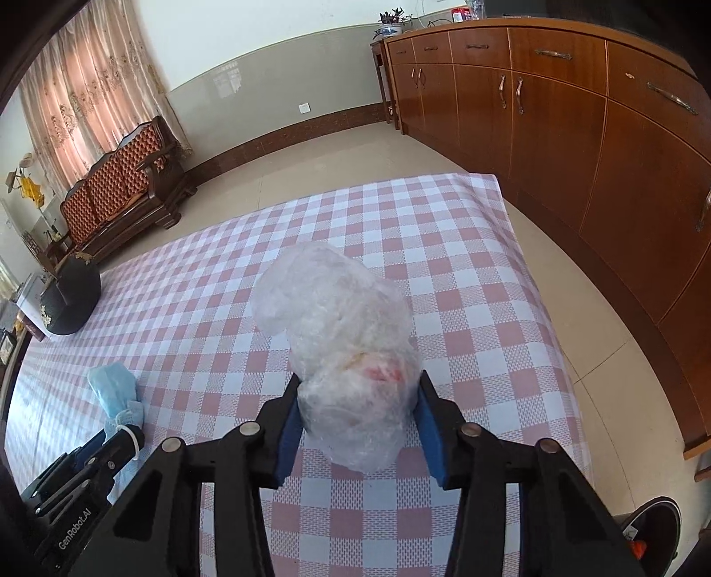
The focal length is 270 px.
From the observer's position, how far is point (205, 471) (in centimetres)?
6.1

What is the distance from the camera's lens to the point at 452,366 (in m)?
0.126

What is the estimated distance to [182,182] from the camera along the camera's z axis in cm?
175.6

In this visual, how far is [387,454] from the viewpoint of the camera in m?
0.091

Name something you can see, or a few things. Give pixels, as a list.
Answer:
- crumpled clear plastic bag (338, 320)
- dark bin (653, 528)

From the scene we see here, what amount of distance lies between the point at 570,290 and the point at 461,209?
695 mm

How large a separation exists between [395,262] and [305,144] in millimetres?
2284

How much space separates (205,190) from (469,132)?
2.008 meters

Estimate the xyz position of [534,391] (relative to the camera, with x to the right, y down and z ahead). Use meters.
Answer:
(0.083, 0.041, 0.106)

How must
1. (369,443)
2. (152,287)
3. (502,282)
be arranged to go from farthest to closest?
(152,287) → (502,282) → (369,443)

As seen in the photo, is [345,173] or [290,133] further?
[290,133]

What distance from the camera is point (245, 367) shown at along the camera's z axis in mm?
153

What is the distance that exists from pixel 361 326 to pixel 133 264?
0.418 metres

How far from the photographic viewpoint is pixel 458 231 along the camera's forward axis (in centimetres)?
18.6

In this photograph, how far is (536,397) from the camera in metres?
0.103

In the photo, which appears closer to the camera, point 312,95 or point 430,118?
point 430,118

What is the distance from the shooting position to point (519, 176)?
79.2 centimetres

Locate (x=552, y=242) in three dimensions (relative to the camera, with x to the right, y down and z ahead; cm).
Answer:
(67.5, -22.0, 75.7)
